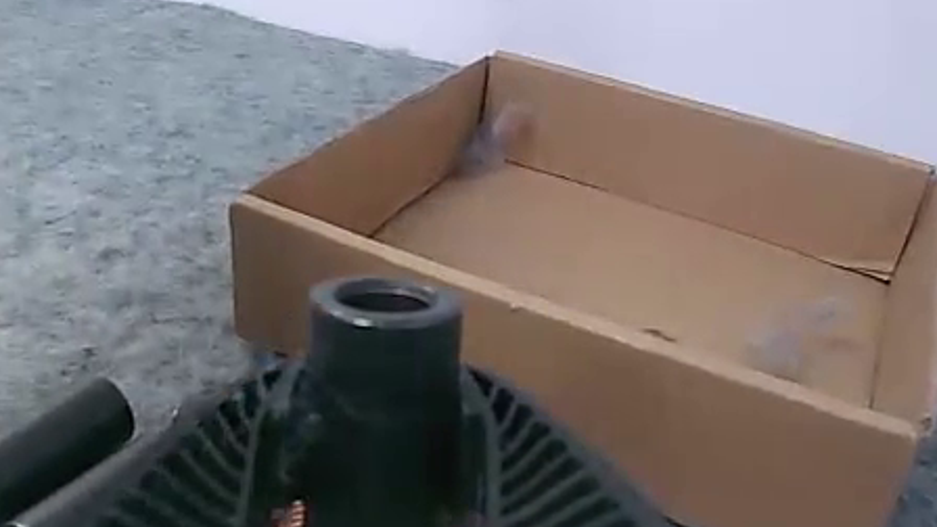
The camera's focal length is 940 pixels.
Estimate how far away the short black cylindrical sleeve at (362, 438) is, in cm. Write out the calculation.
Actual size ≈ 1.9 cm
Opposite edges: (304, 438), (461, 438)
Apparent size = 461 − 304 = 157 px
Distance = focal length × actual size / apparent size = 940 × 1.9 / 157 = 11.4 cm
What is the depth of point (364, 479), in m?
0.110
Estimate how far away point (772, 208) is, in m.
0.325
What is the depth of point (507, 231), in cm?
31.8
